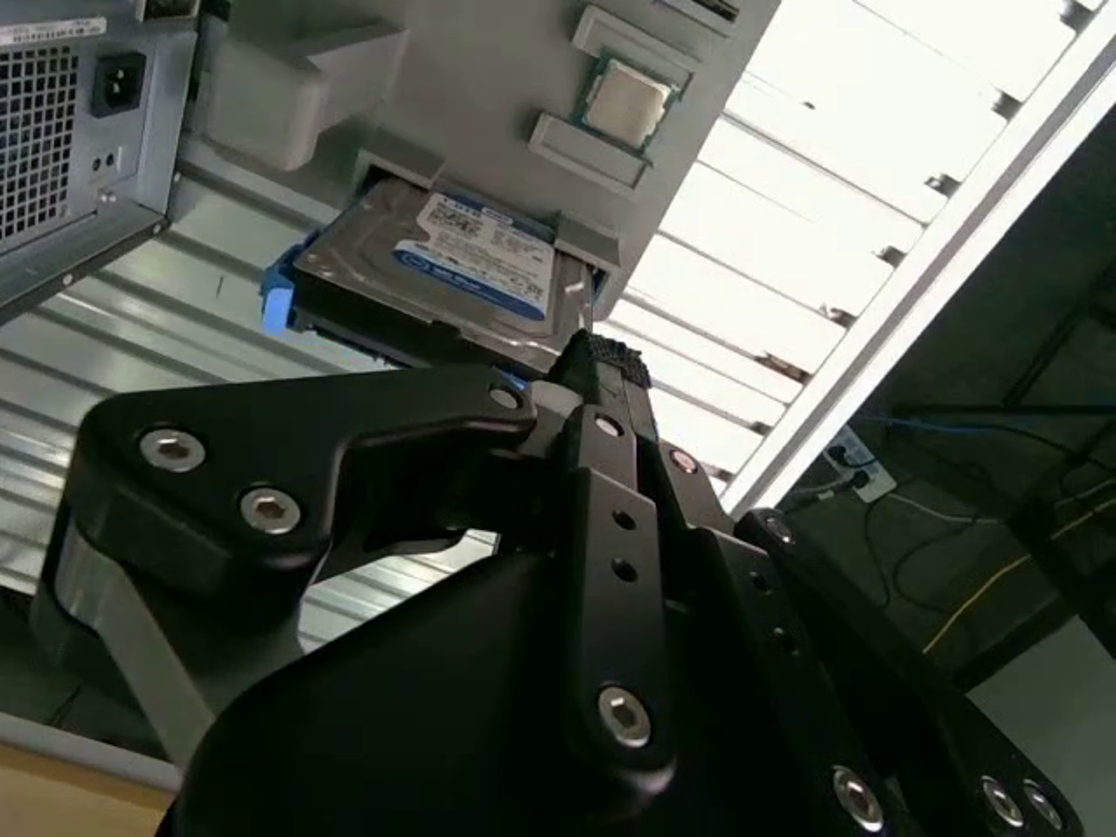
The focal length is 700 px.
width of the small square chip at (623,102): 3 centimetres
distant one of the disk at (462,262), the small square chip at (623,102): the small square chip
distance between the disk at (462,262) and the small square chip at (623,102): 11 centimetres
